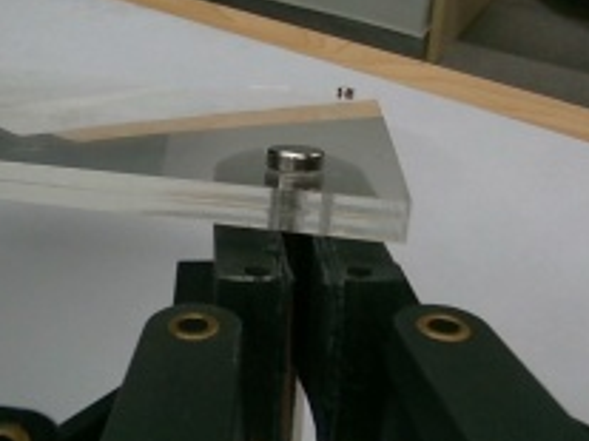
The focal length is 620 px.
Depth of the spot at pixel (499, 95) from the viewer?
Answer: 38.7 centimeters
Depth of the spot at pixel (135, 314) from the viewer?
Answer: 25.7 centimeters
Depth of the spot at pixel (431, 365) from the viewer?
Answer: 6.7 centimeters
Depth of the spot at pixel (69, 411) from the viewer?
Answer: 22.6 centimeters
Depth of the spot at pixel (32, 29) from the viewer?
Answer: 43.5 centimeters
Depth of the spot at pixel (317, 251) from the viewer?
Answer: 8.7 centimeters
